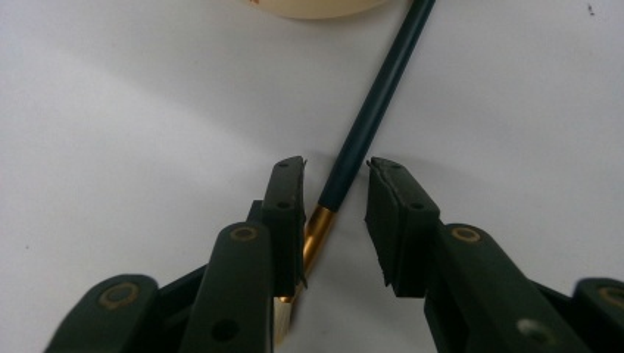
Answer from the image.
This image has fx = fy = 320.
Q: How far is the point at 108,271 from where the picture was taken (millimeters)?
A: 119
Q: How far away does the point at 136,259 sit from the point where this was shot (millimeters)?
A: 118
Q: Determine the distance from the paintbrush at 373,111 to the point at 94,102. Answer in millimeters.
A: 99
